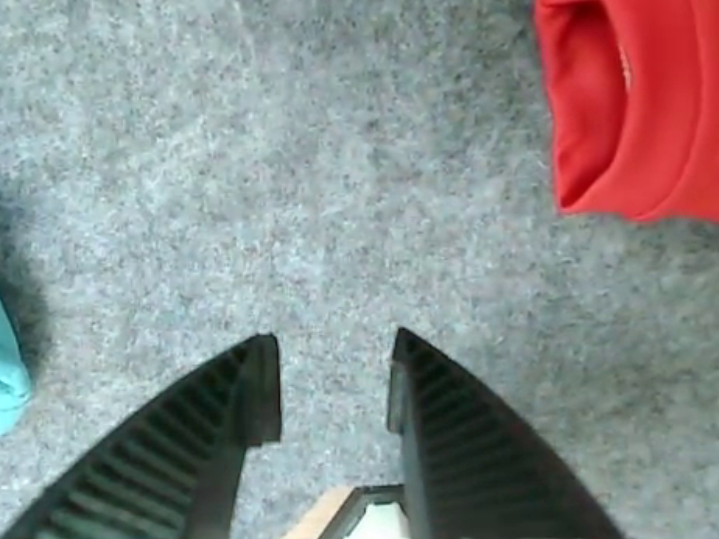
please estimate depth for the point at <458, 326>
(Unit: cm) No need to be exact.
20
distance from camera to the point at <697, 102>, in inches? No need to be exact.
6
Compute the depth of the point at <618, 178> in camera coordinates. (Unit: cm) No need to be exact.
15
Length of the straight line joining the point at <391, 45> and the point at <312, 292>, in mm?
67
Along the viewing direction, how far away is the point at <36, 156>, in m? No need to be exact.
0.17
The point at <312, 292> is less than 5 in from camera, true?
no
